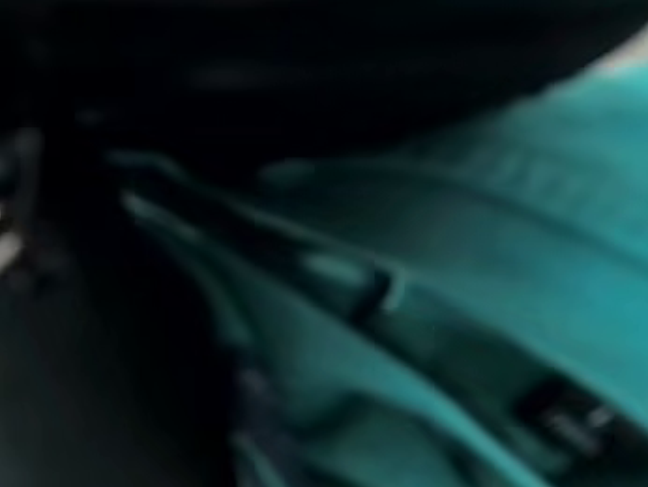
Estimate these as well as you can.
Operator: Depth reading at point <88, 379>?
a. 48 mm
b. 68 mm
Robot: a
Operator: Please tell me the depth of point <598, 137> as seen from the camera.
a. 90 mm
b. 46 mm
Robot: a
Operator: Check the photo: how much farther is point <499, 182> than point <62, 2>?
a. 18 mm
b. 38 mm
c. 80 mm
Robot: b
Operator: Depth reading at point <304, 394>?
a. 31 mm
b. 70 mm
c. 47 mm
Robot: b
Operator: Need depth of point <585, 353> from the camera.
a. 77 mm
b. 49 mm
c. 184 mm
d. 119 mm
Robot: a
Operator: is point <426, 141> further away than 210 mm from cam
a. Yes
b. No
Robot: b
